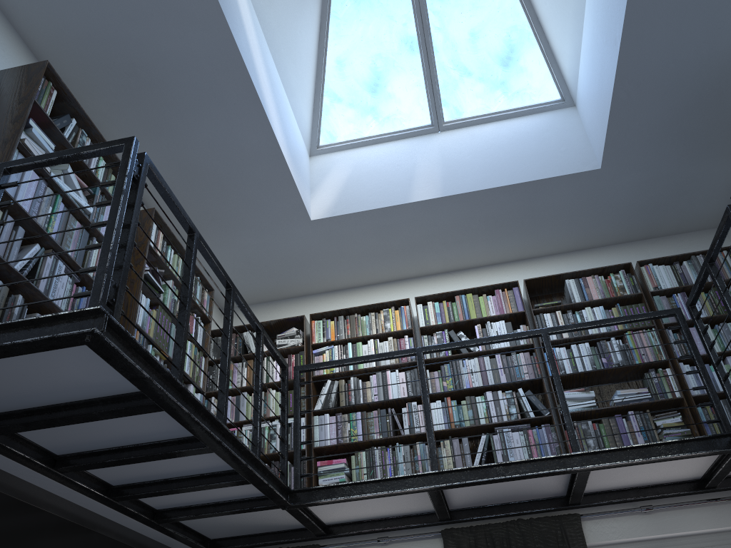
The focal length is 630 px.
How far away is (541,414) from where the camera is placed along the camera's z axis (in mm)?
4546

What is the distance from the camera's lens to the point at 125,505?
3591mm

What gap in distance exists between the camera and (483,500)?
4305 millimetres

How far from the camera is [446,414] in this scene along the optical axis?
15.2 feet

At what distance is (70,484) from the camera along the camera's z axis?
321 centimetres

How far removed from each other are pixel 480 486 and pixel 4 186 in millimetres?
3182

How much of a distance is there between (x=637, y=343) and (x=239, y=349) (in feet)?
10.3

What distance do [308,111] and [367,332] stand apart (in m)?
1.86

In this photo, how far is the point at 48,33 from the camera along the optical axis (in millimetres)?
3500

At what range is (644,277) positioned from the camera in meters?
4.99

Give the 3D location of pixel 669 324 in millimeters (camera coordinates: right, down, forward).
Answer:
(2267, 564, 4710)

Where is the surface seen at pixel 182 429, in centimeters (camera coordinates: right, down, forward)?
(-85, 84, 294)

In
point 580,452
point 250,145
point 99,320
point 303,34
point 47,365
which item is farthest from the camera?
point 303,34

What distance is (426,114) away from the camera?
523 centimetres

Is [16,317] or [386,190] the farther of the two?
[386,190]

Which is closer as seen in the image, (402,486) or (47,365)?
(47,365)

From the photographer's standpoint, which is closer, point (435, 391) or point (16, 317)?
point (16, 317)

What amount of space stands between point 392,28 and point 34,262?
126 inches

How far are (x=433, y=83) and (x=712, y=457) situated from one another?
326 centimetres

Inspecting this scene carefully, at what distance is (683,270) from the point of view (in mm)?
4964

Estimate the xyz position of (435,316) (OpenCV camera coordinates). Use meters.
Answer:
(0.57, 0.55, 5.15)

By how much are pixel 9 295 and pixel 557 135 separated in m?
3.94

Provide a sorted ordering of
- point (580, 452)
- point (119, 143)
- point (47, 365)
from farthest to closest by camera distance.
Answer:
point (580, 452), point (119, 143), point (47, 365)
